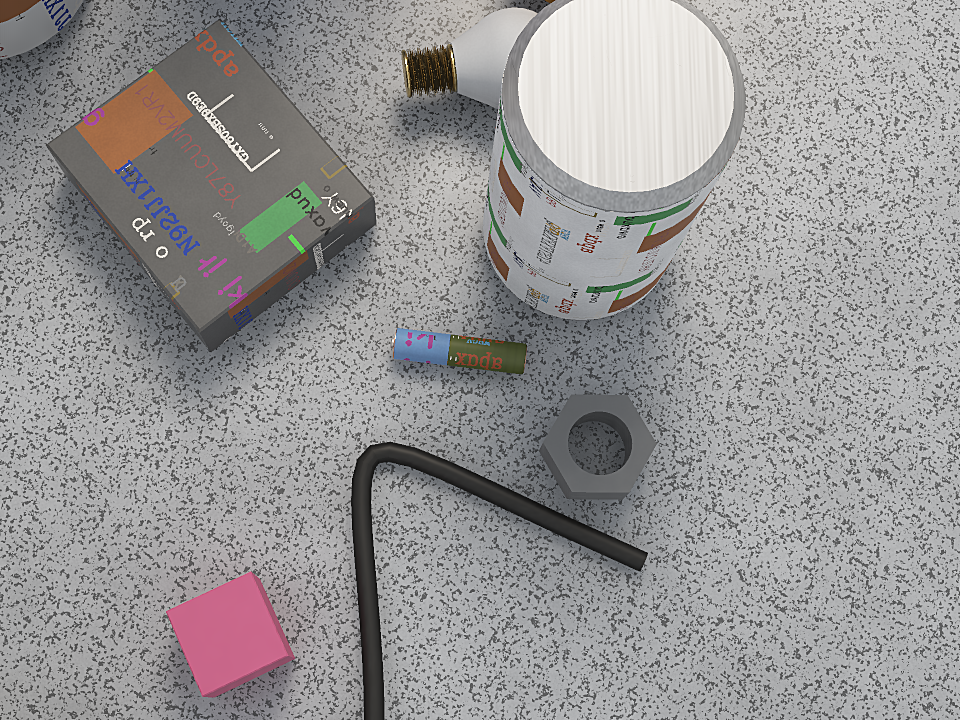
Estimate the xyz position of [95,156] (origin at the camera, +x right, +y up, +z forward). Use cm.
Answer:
(-12.5, 6.6, 48.5)

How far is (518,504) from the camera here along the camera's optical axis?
48.7 cm

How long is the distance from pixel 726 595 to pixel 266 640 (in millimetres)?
151

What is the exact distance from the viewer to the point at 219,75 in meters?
0.49

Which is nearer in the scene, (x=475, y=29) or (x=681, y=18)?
(x=681, y=18)

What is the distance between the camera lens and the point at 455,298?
50.9 centimetres

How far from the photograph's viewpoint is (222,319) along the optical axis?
47.9cm

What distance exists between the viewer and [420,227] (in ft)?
1.69

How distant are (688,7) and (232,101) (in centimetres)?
16.3

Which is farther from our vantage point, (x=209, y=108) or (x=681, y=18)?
(x=209, y=108)

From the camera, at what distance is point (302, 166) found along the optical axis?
48.7 cm

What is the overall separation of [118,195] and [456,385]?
12.7 centimetres

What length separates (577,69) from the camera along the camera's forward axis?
39.8 centimetres

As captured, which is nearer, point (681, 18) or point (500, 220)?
point (681, 18)

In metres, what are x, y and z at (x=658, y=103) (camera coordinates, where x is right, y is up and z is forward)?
(0.048, 0.068, 0.397)

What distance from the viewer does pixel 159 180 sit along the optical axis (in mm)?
484

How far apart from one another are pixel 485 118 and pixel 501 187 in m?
0.09
